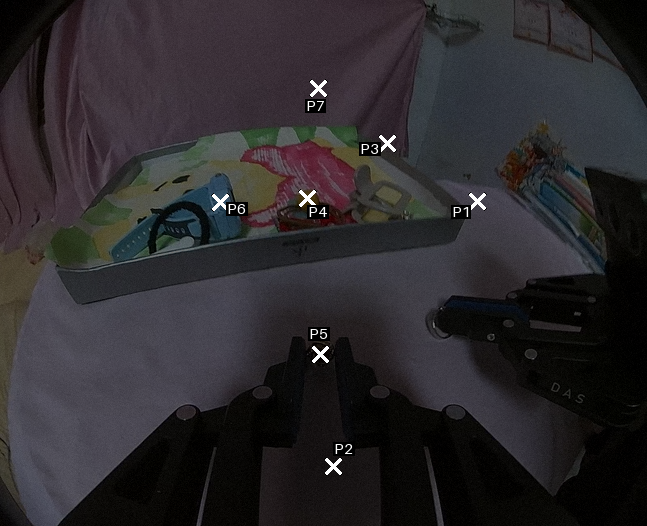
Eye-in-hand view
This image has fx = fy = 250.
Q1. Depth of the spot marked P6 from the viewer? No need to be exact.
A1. 15 cm

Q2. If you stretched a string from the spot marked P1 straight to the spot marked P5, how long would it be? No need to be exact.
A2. 35 cm

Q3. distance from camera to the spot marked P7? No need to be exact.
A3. 74 cm

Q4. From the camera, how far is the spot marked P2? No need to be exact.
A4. 9 cm

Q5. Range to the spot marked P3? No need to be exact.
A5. 102 cm

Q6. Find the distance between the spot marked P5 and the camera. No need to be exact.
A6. 12 cm

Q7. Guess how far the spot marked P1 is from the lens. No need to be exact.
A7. 32 cm

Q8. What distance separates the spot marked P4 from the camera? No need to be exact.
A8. 19 cm

